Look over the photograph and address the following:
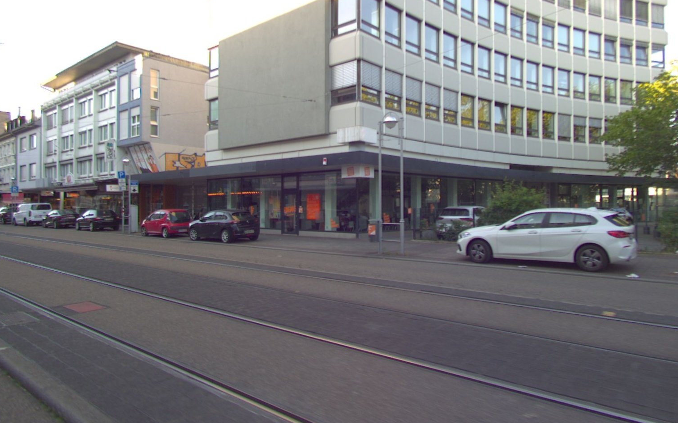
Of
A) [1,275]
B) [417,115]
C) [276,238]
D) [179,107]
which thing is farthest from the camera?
[179,107]

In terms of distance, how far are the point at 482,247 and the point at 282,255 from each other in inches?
257

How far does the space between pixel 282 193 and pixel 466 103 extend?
12783 mm

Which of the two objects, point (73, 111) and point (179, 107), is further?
point (73, 111)

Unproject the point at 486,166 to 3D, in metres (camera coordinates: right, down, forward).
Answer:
(9.23, -2.77, 28.34)

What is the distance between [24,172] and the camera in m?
51.3

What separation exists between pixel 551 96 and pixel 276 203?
70.9 ft

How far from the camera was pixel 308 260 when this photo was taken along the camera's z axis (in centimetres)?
1335

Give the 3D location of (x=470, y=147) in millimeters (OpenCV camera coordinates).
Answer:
(7871, -3746, 27047)

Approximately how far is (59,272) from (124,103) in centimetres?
2932

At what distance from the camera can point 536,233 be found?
1136 cm

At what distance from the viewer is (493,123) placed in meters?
28.6

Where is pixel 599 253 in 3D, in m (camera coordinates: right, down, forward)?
(5.99, 0.94, 10.52)

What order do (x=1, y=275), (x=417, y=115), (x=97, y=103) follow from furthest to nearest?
(x=97, y=103) → (x=417, y=115) → (x=1, y=275)

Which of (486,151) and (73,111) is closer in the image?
(486,151)

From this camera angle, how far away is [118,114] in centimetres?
3537

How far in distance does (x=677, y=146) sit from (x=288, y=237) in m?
17.5

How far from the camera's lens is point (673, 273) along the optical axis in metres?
10.2

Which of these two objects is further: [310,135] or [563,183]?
[563,183]

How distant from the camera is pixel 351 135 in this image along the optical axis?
18.3 meters

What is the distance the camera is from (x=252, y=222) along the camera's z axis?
1983 centimetres

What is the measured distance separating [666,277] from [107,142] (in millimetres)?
39409

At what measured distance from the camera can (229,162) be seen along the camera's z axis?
2643 centimetres
